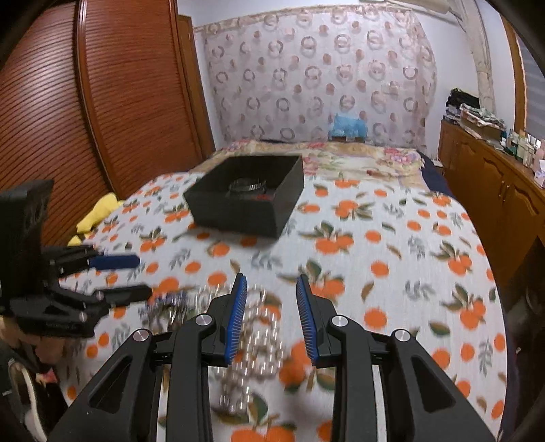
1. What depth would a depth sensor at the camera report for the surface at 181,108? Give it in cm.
Close to 109.3 centimeters.
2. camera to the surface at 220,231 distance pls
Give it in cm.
27.4 centimeters or so.
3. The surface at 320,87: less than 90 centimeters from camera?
No.
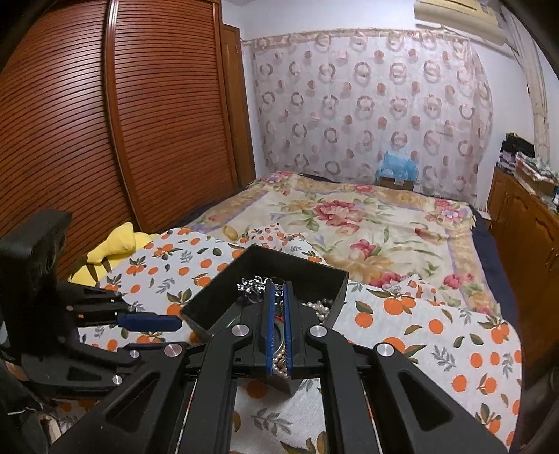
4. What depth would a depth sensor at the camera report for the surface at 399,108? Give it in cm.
Close to 137.5 centimeters.
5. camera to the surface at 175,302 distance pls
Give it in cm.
27.1 centimeters or so.
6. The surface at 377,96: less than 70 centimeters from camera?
No.
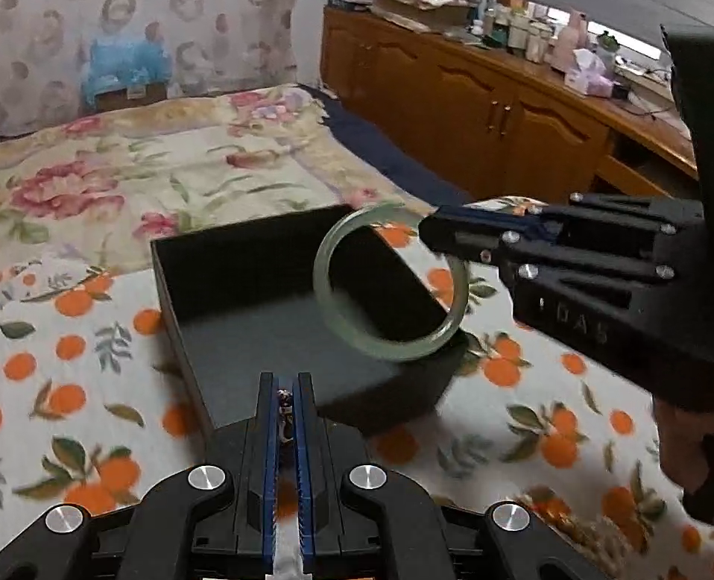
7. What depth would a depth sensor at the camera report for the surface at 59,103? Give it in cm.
Close to 151.6 centimeters.
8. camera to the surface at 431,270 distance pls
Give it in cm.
34.5 centimeters or so.
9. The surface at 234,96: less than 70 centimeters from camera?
No.
